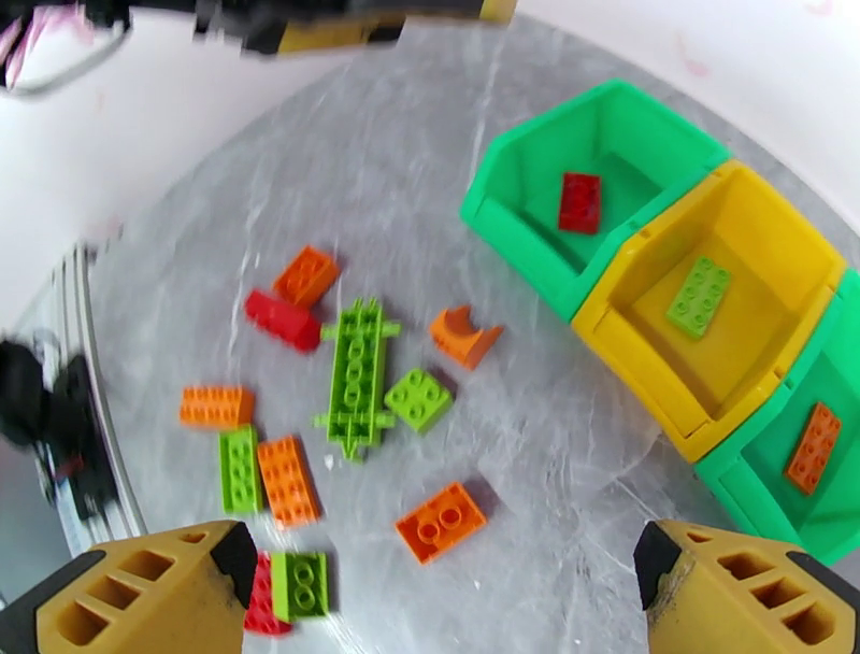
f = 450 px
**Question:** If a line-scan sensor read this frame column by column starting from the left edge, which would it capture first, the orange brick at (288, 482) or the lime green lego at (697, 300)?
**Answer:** the orange brick

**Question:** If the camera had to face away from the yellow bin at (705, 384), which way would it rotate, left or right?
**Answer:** left

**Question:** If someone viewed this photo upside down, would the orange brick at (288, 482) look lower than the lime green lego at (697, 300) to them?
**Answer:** no

